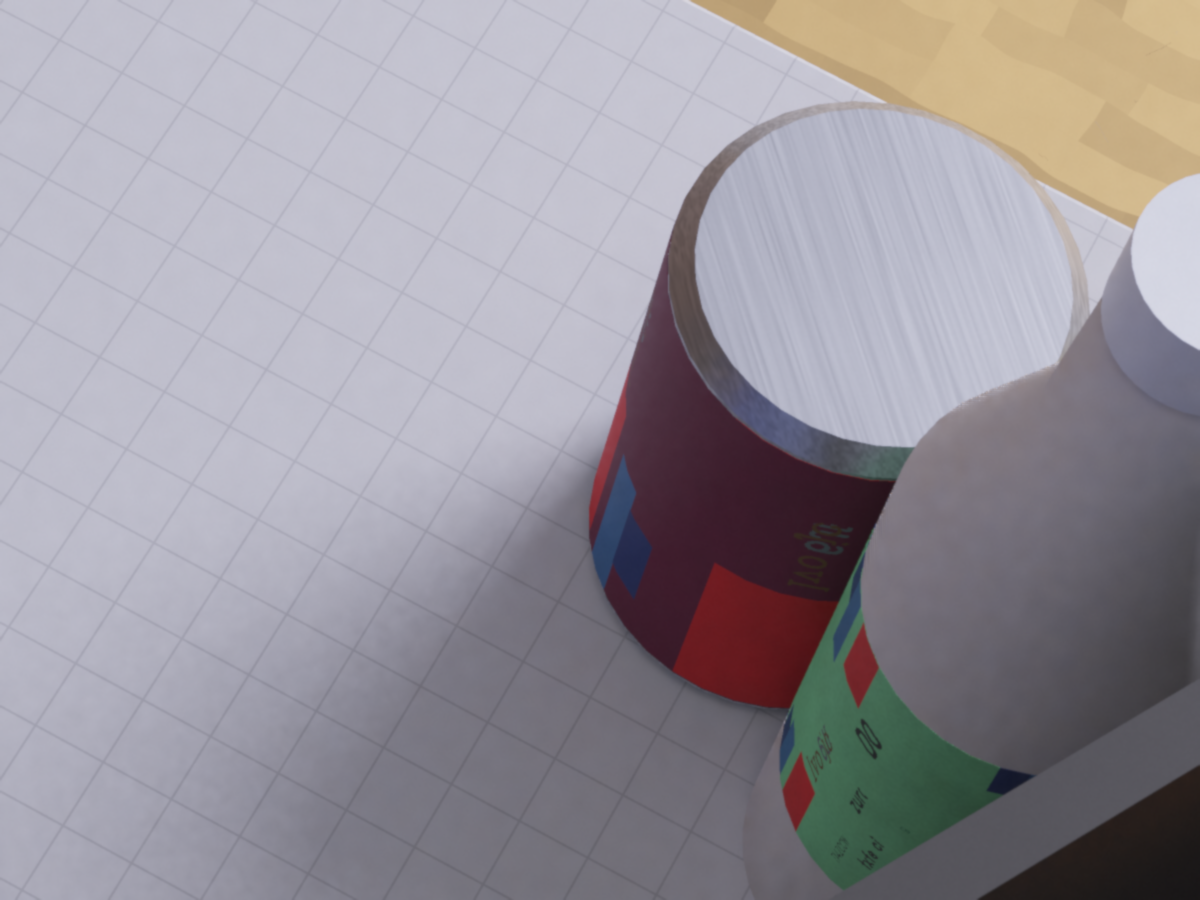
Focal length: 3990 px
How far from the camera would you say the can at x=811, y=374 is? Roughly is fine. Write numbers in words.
six hundred seventy-three millimetres
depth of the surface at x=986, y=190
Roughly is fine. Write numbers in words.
six hundred ninety-four millimetres
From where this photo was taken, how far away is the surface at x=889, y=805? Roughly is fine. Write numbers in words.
six hundred seventy-one millimetres
